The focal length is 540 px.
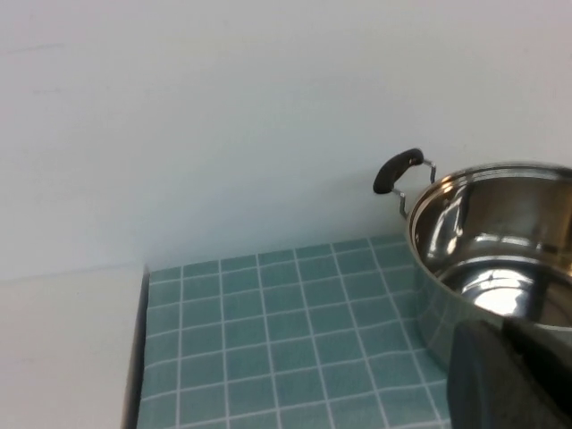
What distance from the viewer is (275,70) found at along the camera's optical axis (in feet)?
1.864

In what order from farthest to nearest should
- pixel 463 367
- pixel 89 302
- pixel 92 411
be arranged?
pixel 89 302, pixel 92 411, pixel 463 367

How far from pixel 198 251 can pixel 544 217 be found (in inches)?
16.50

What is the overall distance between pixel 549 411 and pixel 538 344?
2.2 cm

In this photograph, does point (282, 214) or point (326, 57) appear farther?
point (282, 214)

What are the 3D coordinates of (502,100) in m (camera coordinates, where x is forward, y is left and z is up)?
(0.615, -0.249, 0.137)

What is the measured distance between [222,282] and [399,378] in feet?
0.825

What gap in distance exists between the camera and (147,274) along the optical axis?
72.4cm

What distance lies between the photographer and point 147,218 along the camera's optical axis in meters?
0.677

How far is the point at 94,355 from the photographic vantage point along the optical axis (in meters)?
0.616

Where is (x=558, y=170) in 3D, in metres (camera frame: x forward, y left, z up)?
(0.567, -0.287, 0.054)

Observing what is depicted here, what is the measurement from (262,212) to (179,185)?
0.360 ft

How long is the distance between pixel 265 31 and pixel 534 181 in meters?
0.325

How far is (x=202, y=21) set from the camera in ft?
1.743

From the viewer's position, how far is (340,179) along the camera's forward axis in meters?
0.664

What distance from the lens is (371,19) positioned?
21.41 inches

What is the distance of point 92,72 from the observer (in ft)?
1.821

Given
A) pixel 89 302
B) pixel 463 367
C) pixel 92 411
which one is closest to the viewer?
pixel 463 367

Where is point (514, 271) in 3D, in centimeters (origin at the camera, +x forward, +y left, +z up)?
(62.4, -26.6, -5.7)

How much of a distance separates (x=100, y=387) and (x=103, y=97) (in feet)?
1.009

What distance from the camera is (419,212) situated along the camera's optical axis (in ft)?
1.834

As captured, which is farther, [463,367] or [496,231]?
[496,231]

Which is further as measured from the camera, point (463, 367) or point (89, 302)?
point (89, 302)
